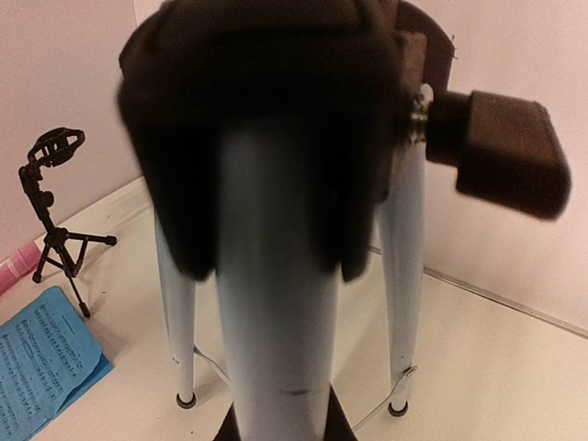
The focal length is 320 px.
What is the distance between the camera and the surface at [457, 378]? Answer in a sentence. The surface at [457, 378] lies at roughly 28.1 cm from the camera.
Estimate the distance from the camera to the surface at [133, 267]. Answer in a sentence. Relative to the camera, the surface at [133, 267] sits at a depth of 44.8 cm.
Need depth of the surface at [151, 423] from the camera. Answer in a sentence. From where the picture was taken, the surface at [151, 423] is about 25.8 cm away.
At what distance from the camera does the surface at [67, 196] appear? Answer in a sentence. The estimated depth of the surface at [67, 196] from the camera is 56.3 cm.
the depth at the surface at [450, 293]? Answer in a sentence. Seen from the camera, the surface at [450, 293] lies at a depth of 37.8 cm.
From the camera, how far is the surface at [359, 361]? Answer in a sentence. The surface at [359, 361] is at a depth of 31.5 cm.
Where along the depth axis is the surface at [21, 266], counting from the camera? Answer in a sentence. From where the picture was taken, the surface at [21, 266] is about 41.6 cm away.
